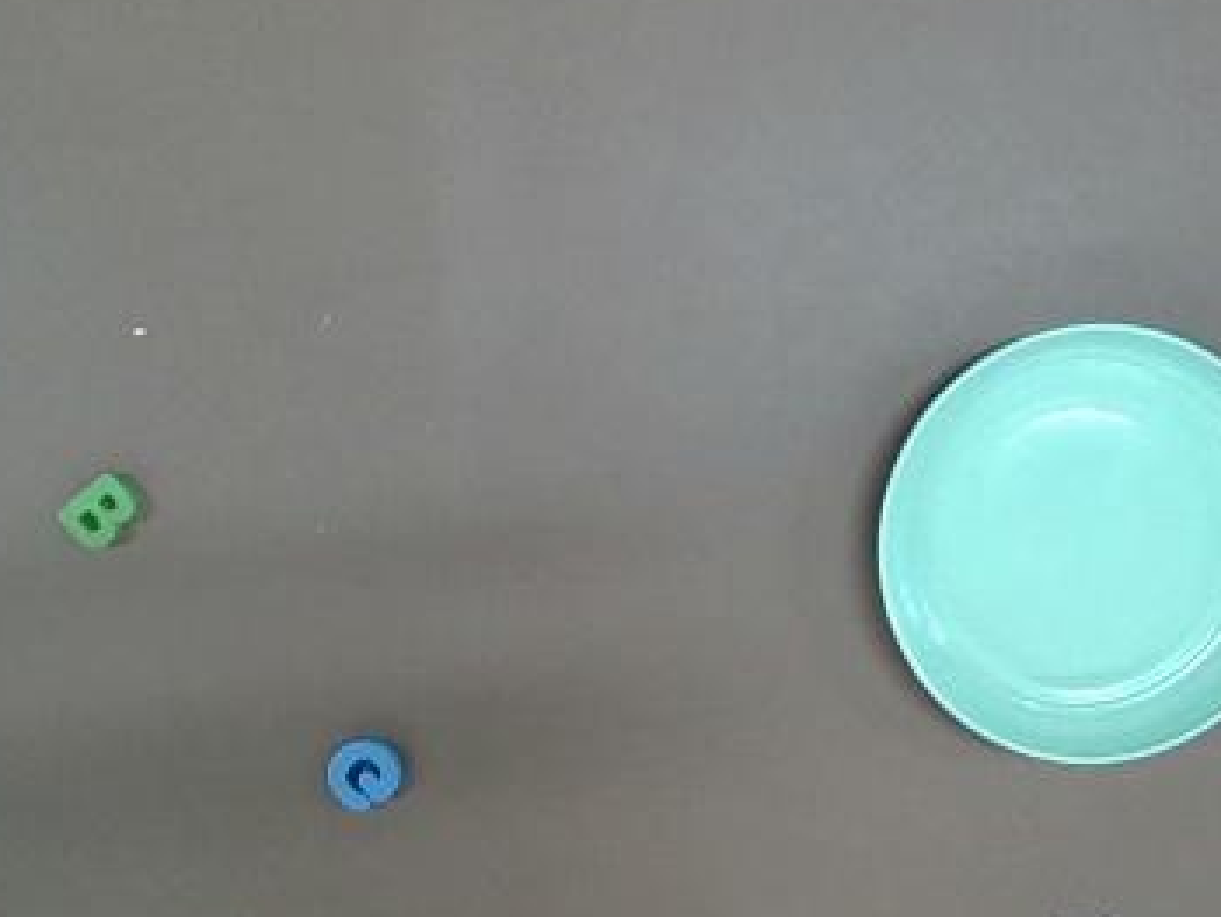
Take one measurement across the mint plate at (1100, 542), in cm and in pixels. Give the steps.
Actual span ≈ 19.7 cm
Edge pixels: (1095, 326), (1095, 765)
Span in pixels = 765 − 326 = 439 px
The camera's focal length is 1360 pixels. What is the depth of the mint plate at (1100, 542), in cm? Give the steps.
Distance = focal length × actual span ÷ span in pixels = 1360 × 19.7 ÷ 439 = 61.0 cm
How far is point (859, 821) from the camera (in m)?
0.626
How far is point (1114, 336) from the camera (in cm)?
59.5
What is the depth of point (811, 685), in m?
0.620
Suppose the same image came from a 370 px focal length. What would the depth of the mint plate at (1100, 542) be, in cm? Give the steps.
Distance = focal length × actual span ÷ span in pixels = 370 × 19.7 ÷ 439 = 16.6 cm
